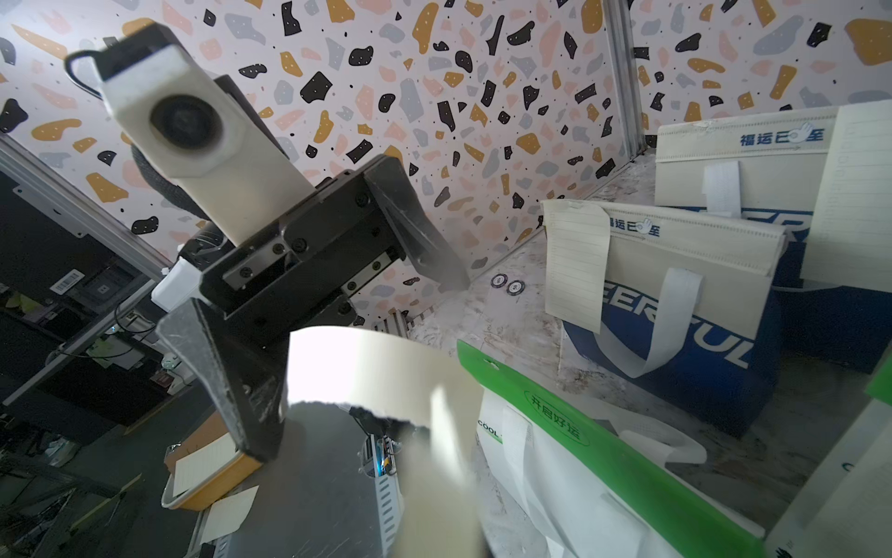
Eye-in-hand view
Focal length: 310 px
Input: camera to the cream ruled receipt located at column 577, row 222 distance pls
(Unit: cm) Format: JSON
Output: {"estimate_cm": 32.9}
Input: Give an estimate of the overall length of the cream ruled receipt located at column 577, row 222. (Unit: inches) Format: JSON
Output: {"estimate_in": 5.4}
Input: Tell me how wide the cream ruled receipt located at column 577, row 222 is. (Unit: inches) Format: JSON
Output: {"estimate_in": 2.6}
